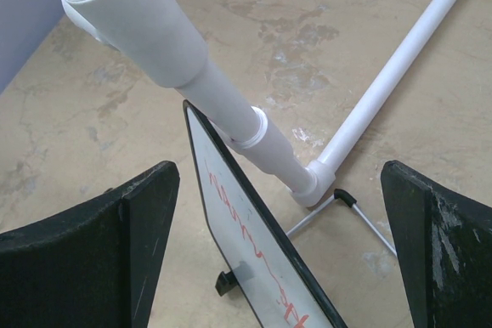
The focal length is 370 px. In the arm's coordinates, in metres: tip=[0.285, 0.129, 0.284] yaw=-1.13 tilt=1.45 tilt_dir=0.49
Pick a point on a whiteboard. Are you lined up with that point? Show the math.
Whiteboard: pixel (288, 300)
Spot straight below the gripper: (366, 310)
Gap right in the picture ~ -0.029 m
Gap up in the picture ~ -0.019 m (as if seen from straight overhead; perspective puts the point's pixel above the landing spot)
Picture right, in the arm's axes = (cos(yaw), sin(yaw)) = (cos(-1.13), sin(-1.13)) = (0.427, -0.904)
Picture up, in the arm's axes = (-sin(yaw), cos(yaw)) = (0.904, 0.427)
Move = gap right * picture right + gap up * picture up = -0.029 * (0.427, -0.904) + (-0.019) * (0.904, 0.427) = (-0.030, 0.018) m
Goal = tip + move = (0.285, 0.129) + (-0.030, 0.018) = (0.255, 0.147) m
Distance to move = sqrt((-0.030)**2 + 0.018**2) = 0.035 m
Lined up (within 0.02 m)? 0.035 >= 0.02, so no
